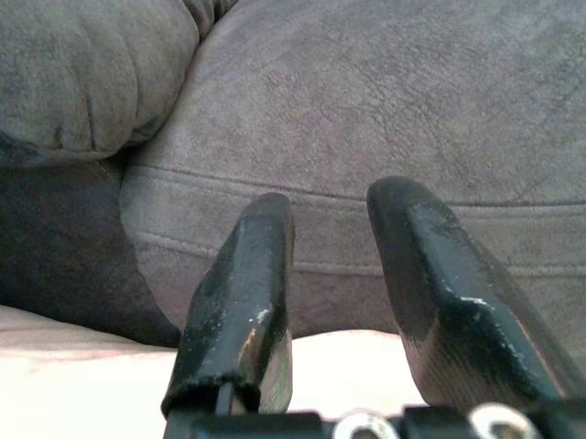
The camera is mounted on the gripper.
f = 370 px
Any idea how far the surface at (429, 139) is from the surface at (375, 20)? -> 0.093 m.
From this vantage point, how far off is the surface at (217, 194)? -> 0.197 m.
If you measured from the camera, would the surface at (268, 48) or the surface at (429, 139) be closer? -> The surface at (429, 139).
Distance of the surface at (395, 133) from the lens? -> 0.187 m.
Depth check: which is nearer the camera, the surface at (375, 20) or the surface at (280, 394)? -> The surface at (280, 394).
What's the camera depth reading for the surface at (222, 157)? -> 0.199 m.
